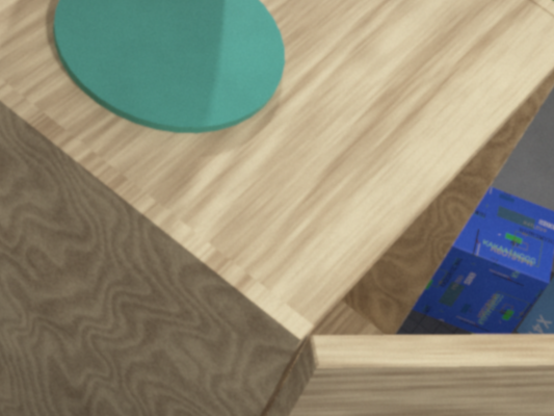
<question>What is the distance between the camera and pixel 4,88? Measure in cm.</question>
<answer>approximately 53.0 centimetres</answer>
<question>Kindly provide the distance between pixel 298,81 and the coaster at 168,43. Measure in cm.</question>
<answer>approximately 5.9 centimetres</answer>
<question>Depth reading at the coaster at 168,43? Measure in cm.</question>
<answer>approximately 56.4 centimetres</answer>
